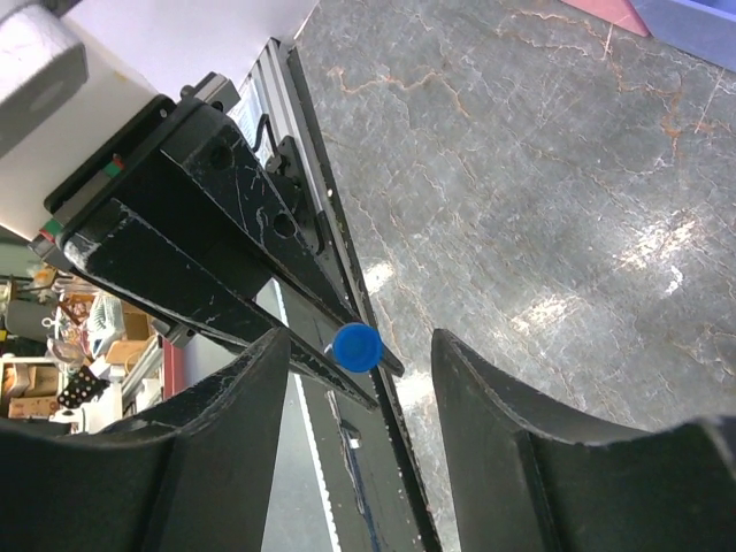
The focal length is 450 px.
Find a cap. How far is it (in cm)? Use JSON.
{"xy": [358, 346], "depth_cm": 12.0}
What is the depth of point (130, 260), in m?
0.129
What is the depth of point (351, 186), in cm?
52.5
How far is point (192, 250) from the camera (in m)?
0.162
